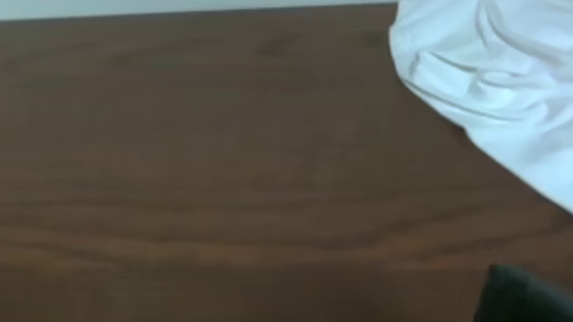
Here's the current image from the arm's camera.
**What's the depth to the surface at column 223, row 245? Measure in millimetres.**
339

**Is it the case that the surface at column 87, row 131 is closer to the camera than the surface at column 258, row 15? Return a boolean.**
true

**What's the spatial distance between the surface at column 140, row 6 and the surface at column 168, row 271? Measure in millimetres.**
343

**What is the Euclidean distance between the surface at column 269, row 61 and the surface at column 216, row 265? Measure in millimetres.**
229

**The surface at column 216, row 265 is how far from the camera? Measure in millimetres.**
328

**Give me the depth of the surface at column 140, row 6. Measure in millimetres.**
577

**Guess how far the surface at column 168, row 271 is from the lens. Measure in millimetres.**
323

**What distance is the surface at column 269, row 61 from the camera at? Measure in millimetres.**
507

